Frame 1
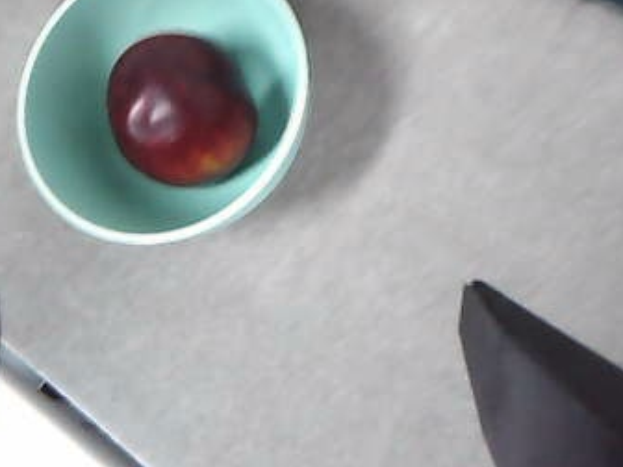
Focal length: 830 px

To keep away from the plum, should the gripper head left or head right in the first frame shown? right
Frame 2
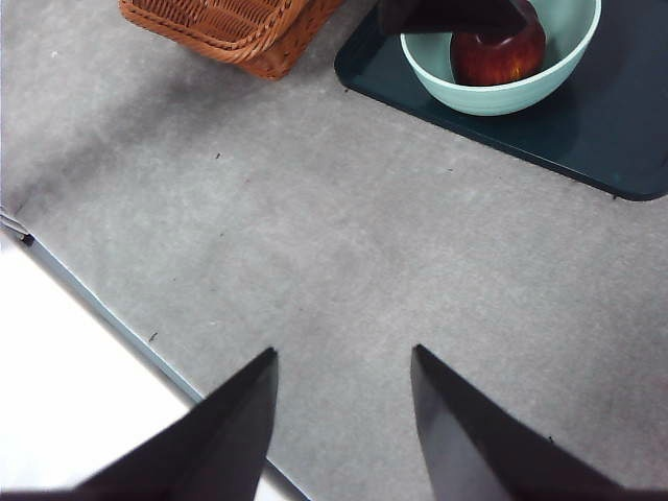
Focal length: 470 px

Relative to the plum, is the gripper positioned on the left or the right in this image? left
